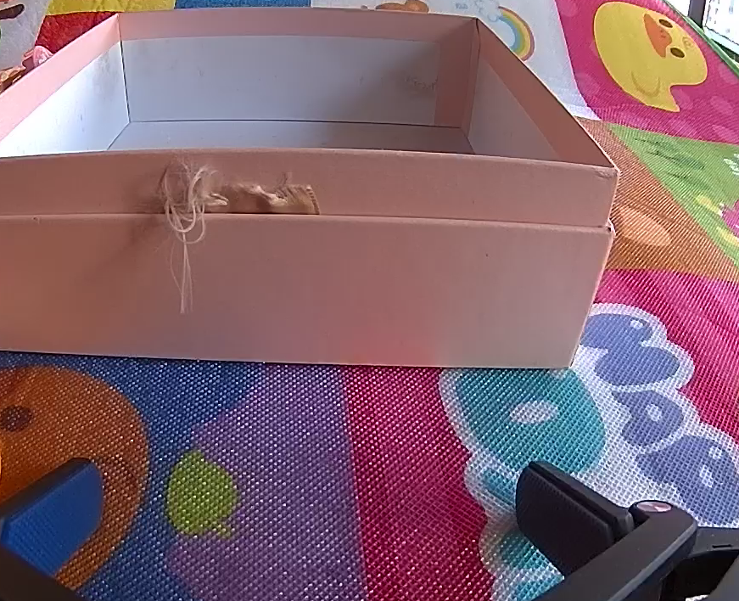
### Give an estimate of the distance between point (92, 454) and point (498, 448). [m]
In the real scene, point (92, 454) and point (498, 448) are separated by 0.106 meters, point to point.

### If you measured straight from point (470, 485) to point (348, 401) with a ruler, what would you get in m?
From point (470, 485) to point (348, 401) it is 0.041 meters.

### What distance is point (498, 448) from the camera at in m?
The camera sees point (498, 448) at a depth of 0.162 meters.

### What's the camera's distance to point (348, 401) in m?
The distance between the camera and point (348, 401) comes out to 0.172 meters.

